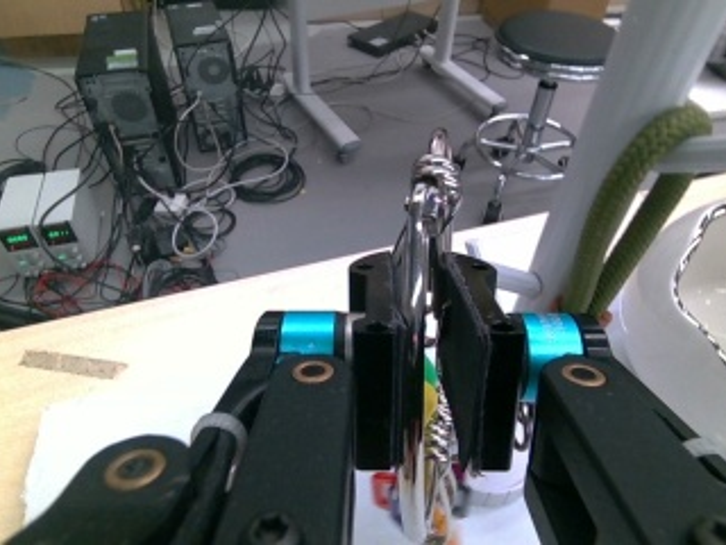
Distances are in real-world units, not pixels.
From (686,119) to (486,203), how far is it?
1366 millimetres

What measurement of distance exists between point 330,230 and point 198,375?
1050 millimetres

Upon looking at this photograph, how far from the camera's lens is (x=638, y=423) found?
6.0 centimetres

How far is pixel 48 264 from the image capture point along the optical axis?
3.859ft

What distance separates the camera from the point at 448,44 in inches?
73.31

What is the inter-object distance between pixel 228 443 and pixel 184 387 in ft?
0.784

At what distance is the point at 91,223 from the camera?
1.236 meters

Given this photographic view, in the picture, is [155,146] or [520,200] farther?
[520,200]

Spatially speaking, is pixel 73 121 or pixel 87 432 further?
pixel 73 121

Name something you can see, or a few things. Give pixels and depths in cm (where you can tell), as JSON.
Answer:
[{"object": "silver metal clip", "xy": [425, 205], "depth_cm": 12.0}, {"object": "green cord", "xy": [625, 205]}, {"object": "post", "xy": [638, 103], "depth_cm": 10.9}]

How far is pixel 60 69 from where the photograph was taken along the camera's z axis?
1918 millimetres

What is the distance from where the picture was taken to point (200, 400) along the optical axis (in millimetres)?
277

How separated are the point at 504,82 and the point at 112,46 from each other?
1383 millimetres

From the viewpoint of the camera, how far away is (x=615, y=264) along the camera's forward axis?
14.0cm

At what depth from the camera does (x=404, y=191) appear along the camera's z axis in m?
1.453

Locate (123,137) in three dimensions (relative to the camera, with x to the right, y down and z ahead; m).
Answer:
(-0.615, -0.347, 1.263)

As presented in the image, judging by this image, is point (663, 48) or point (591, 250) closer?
point (663, 48)

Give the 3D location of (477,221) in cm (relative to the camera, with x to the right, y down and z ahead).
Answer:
(32.3, -14.4, 138.3)
